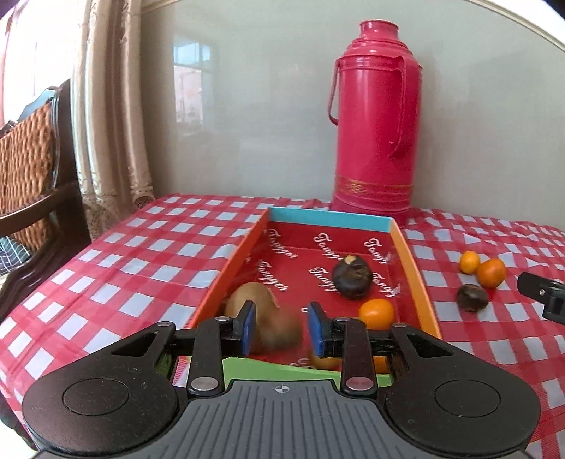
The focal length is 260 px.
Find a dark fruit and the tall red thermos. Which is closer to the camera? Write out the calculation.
Dark fruit: pixel (352, 279), depth ≈ 26.3 cm
Tall red thermos: pixel (373, 117), depth ≈ 34.6 cm
Depths: 26.3 < 34.6
Closer: dark fruit
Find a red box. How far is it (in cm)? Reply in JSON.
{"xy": [411, 261], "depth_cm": 22.7}
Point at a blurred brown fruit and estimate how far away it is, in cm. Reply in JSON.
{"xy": [283, 328], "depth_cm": 19.1}
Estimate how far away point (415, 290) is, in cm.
20.7
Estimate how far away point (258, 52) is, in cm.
45.6
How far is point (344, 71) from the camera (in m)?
0.35
